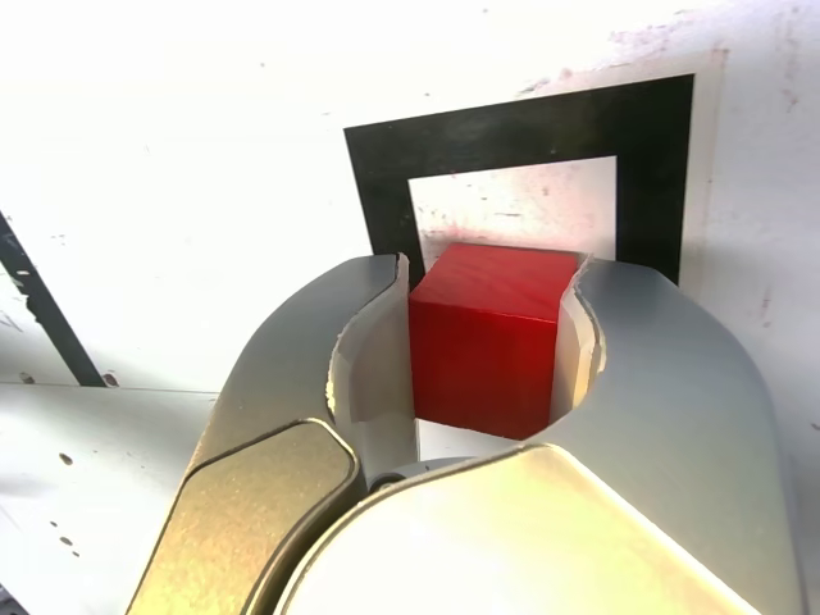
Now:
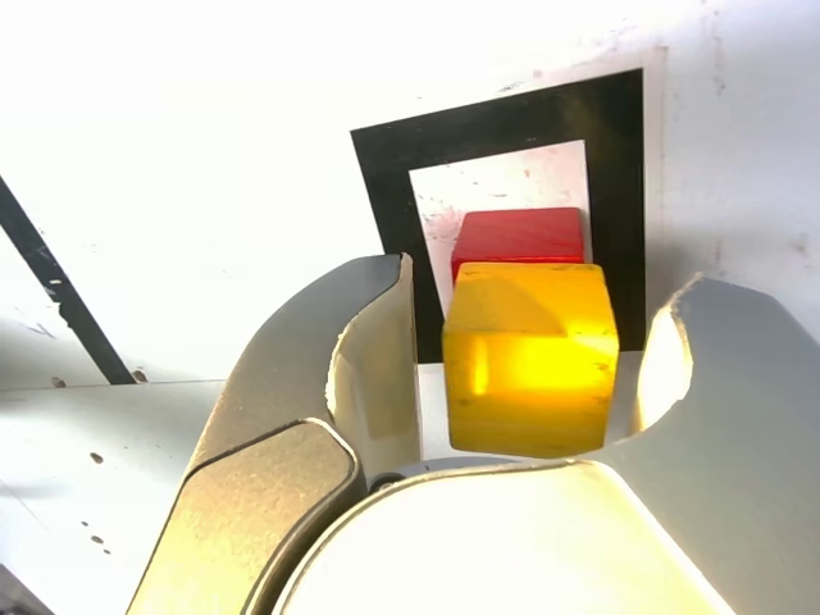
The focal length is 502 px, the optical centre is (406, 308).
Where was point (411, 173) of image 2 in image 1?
[411, 182]
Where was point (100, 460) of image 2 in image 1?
[69, 462]
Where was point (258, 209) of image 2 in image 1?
[238, 210]
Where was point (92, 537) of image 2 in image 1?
[61, 538]
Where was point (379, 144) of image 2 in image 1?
[377, 145]
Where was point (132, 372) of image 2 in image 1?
[103, 374]
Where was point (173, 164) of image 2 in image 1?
[148, 154]
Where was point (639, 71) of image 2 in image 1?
[691, 77]
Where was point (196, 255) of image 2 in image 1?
[171, 256]
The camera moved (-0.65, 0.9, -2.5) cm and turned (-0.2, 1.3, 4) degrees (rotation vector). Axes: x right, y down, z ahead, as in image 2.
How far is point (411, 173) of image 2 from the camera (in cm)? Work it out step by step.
Same point in image 1: (411, 182)
Lens distortion: small
Without the rotation = (411, 182) rotated by (0.2, -1.3, -4) degrees = (391, 180)
Parallax in x = 391 − 411 = -20 px
Pixels from centre = 391 − 406 = -15 px
Depth = (focal length × move right − pixels from centre × move ahead) / parallax = (502 × (-0.65) − (-15) × (-2.5)) / (-20) = (-326.3 − 37.5) / (-20) = -363.8 / (-20) = 18.2 cm
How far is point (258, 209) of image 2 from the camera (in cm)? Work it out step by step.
Same point in image 1: (238, 210)
Lens distortion: small
Without the rotation = (238, 210) rotated by (0.2, -1.3, -4) degrees = (219, 220)
Parallax in x = 219 − 258 = -39 px
Pixels from centre = 219 − 406 = -187 px
Depth = (focal length × move right − pixels from centre × move ahead) / parallax = (502 × (-0.65) − (-187) × (-2.5)) / (-39) = (-326.3 − 467.5) / (-39) = -793.8 / (-39) = 20.4 cm
